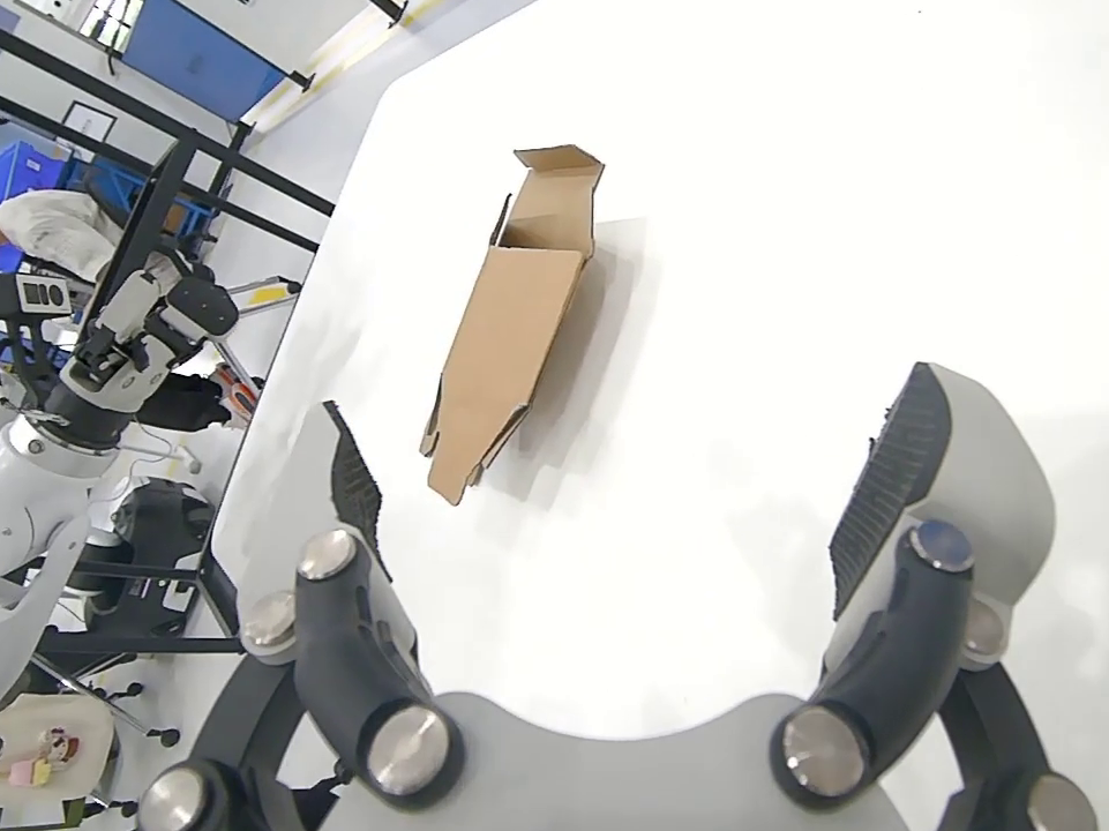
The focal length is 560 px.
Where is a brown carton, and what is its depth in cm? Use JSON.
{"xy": [480, 428], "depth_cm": 29.3}
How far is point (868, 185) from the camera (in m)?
0.231
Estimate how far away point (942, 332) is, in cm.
19.2
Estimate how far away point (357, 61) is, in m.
3.089
